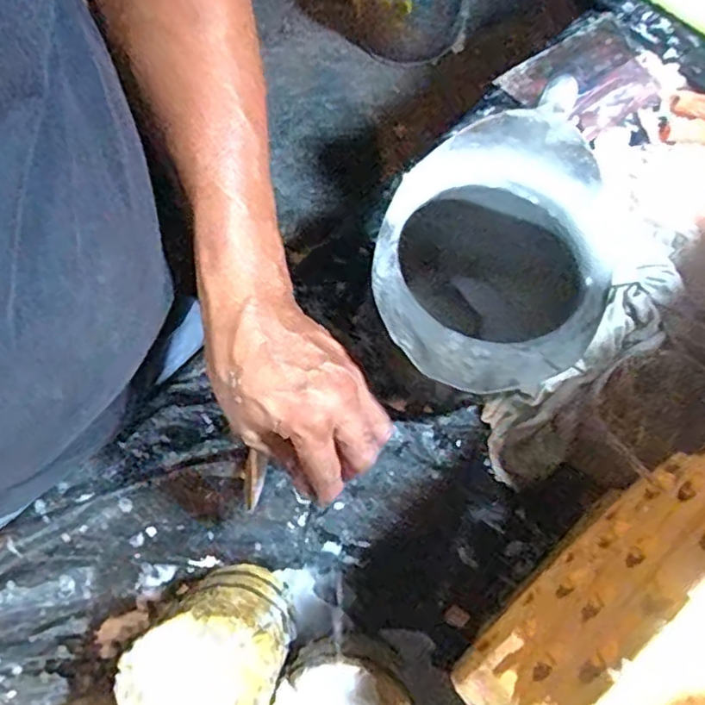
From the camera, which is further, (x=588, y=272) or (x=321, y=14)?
(x=321, y=14)

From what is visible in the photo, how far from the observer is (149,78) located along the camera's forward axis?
0.362m

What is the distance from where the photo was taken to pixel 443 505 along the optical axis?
1.828ft

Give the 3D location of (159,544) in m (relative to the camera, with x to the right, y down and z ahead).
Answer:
(-0.163, 0.162, 0.545)

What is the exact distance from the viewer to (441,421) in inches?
22.61

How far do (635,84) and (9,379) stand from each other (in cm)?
61.5

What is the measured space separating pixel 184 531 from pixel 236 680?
0.190 metres

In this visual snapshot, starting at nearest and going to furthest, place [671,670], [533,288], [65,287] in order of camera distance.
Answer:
[671,670]
[65,287]
[533,288]

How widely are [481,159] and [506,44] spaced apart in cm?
112.9

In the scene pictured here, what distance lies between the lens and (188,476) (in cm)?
55.7

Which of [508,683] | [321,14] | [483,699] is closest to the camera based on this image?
[508,683]

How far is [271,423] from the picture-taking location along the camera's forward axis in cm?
36.6

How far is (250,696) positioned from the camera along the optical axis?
0.376 metres

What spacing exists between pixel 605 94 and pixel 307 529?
493mm

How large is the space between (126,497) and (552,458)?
0.355 meters

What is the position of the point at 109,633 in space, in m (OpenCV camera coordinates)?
(-0.198, 0.229, 0.527)

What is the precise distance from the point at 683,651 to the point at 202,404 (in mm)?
420

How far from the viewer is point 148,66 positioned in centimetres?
35.9

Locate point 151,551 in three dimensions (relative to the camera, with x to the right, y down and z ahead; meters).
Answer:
(-0.169, 0.167, 0.544)

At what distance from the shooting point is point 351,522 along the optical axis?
0.550m

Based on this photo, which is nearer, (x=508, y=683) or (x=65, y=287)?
(x=65, y=287)

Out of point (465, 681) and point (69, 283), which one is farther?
point (465, 681)

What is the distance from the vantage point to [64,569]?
21.07 inches
